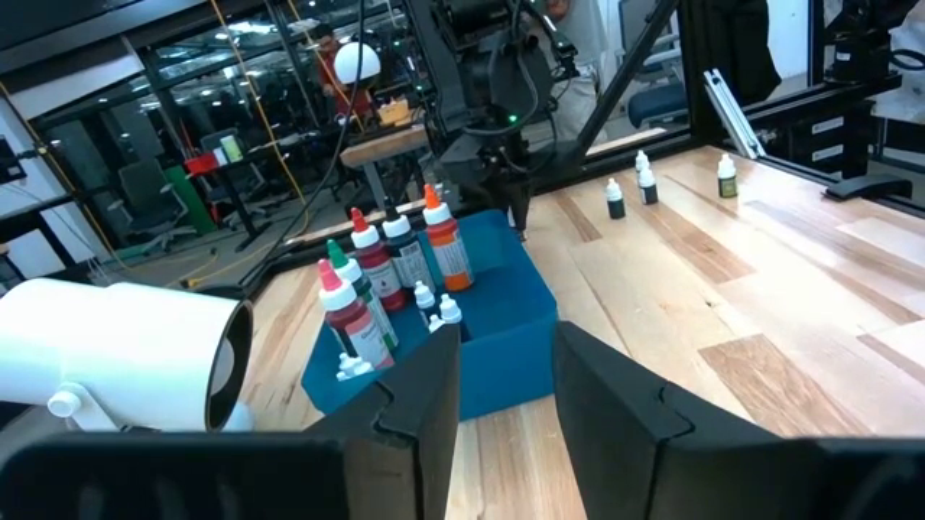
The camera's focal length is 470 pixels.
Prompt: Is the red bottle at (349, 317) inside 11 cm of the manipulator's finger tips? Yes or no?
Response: No

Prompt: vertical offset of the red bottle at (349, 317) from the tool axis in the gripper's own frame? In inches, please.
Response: Down: 4.4 in

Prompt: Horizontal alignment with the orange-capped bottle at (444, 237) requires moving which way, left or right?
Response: Left

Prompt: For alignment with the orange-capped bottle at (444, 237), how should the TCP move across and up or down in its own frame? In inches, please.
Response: Left: 1.3 in, down: 3.3 in

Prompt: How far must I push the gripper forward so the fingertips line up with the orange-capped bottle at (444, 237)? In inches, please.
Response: 14.4 in

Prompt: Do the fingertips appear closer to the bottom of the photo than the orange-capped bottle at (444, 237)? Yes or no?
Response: Yes

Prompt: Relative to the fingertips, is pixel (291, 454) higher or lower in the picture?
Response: Lower

